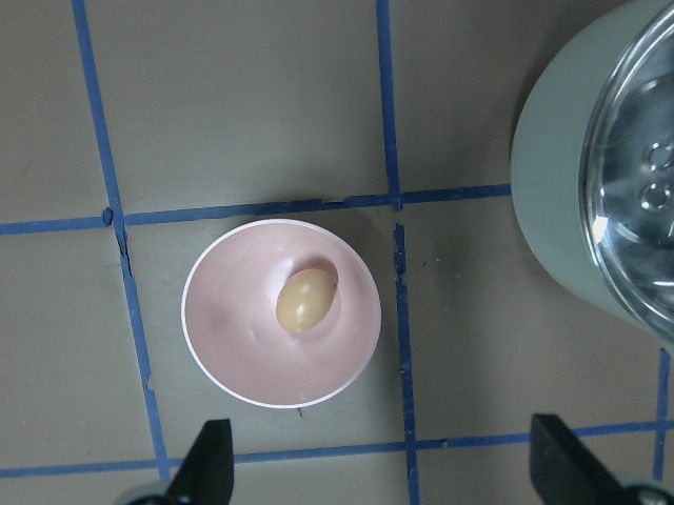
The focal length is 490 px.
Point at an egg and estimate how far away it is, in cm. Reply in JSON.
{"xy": [308, 294], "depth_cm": 37.8}
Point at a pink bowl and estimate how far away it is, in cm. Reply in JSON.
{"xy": [268, 365], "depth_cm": 38.2}
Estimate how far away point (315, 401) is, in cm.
35.4
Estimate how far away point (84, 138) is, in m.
0.386
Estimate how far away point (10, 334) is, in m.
0.425
